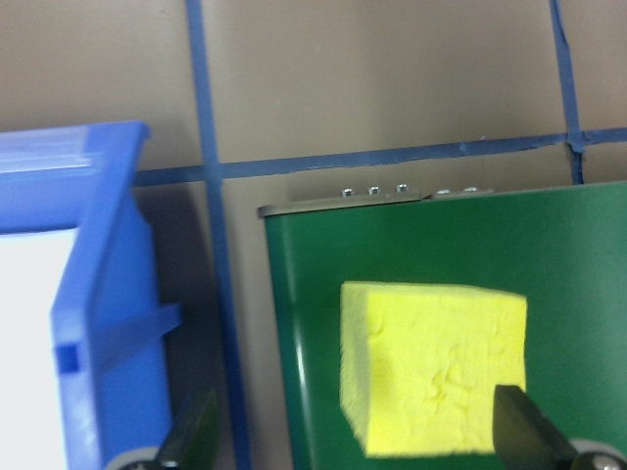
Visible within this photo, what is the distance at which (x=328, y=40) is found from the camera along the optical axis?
306mm

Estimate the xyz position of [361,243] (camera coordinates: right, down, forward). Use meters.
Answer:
(0.023, 0.004, 0.232)

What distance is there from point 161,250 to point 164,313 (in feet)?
0.174

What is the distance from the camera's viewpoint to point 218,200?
30.0 cm

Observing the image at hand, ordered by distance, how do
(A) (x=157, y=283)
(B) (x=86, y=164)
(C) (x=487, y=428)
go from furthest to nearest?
(A) (x=157, y=283)
(B) (x=86, y=164)
(C) (x=487, y=428)

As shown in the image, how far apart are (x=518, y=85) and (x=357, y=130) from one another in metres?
0.117

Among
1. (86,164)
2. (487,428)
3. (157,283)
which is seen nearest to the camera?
(487,428)

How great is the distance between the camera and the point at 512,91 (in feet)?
1.022

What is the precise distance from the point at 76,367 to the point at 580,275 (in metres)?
0.236

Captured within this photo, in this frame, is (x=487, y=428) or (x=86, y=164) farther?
(x=86, y=164)

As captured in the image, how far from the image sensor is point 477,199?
236mm

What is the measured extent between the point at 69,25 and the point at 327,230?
228mm

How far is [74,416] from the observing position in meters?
0.155

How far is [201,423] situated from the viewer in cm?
12.3

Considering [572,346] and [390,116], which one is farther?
[390,116]

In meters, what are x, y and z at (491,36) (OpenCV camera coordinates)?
(0.120, -0.137, 0.312)

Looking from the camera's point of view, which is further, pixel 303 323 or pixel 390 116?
pixel 390 116

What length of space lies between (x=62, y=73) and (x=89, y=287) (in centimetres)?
20.0

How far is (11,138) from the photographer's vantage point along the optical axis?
22.8 cm

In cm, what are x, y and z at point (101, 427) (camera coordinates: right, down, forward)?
(-7.6, 6.7, 15.9)

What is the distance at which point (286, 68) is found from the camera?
0.305 meters

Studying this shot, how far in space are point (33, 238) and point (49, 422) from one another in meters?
0.108

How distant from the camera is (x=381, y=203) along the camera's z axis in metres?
0.234
